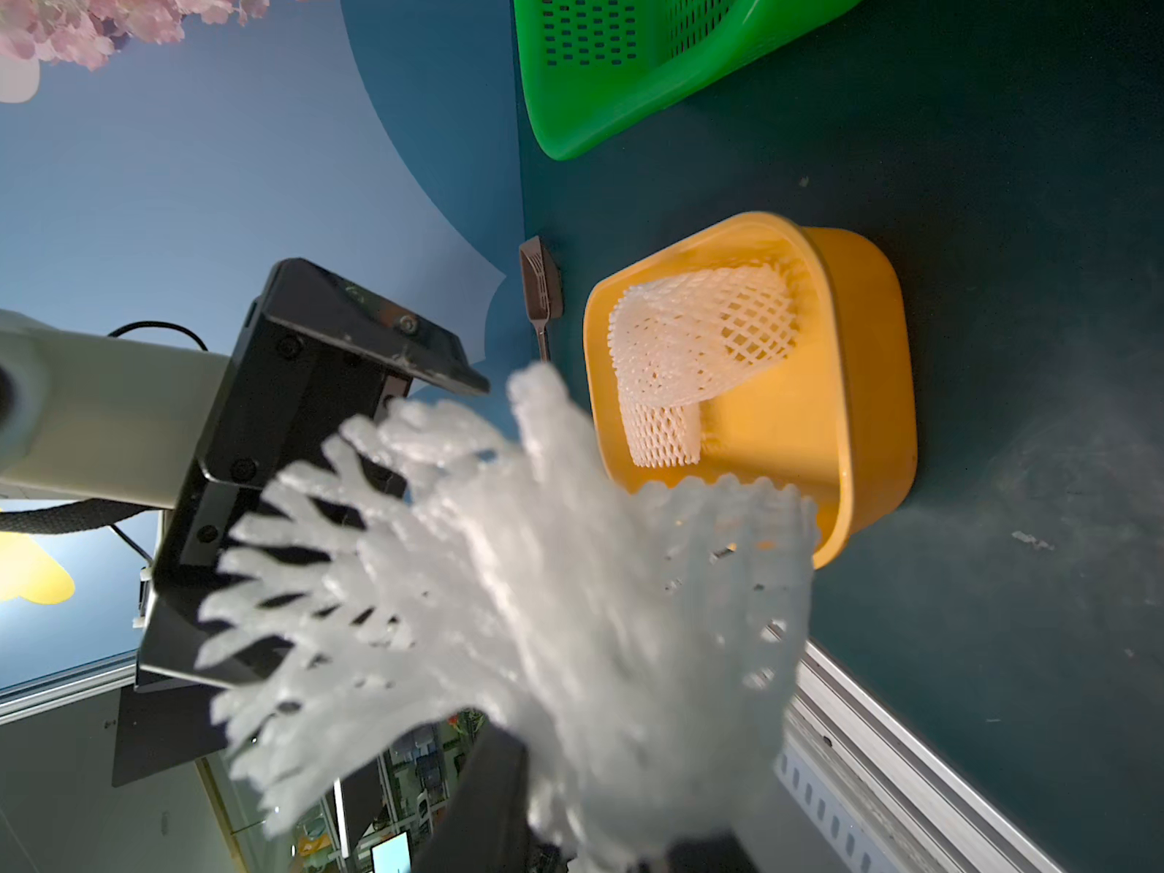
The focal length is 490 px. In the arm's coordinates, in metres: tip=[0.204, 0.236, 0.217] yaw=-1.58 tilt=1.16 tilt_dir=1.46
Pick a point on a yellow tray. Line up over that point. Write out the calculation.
Yellow tray: at (818, 424)
Where the gripper would land: (1121, 475)
Offset right in the image: about -0.123 m
Offset up in the image: about -0.027 m, ignoring height (the point only appears above the landing spot because of the viewpoint)
Image right, in the arm's axes = (cos(yaw), sin(yaw)) = (cos(-1.58), sin(-1.58)) = (-0.009, -1.000)
Image up, in the arm's axes = (-sin(yaw), cos(yaw)) = (1.000, -0.009)
Move = offset right * image right + offset up * image up = -0.123 * (-0.009, -1.000) + (-0.027) * (1.000, -0.009) = (-0.026, 0.123) m
Target = tip + move = (0.204, 0.236) + (-0.026, 0.123) = (0.178, 0.359) m
Distance to move = sqrt((-0.026)^2 + 0.123^2) = 0.126 m
Already lined up (within 0.02 m)? 0.126 >= 0.02, so no
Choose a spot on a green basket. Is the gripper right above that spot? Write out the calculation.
Green basket: at (613, 59)
Where the gripper would land: (1121, 475)
Offset right in the image: about -0.307 m
Offset up in the image: about 0.176 m
Image right, in the arm's axes = (cos(yaw), sin(yaw)) = (cos(-1.58), sin(-1.58)) = (-0.009, -1.000)
Image up, in the arm's axes = (-sin(yaw), cos(yaw)) = (1.000, -0.009)
Move = offset right * image right + offset up * image up = -0.307 * (-0.009, -1.000) + 0.176 * (1.000, -0.009) = (0.179, 0.305) m
Target = tip + move = (0.204, 0.236) + (0.179, 0.305) = (0.383, 0.541) m
Distance to move = sqrt(0.179^2 + 0.305^2) = 0.354 m
Lined up (within 0.02 m)? 0.354 >= 0.02, so no
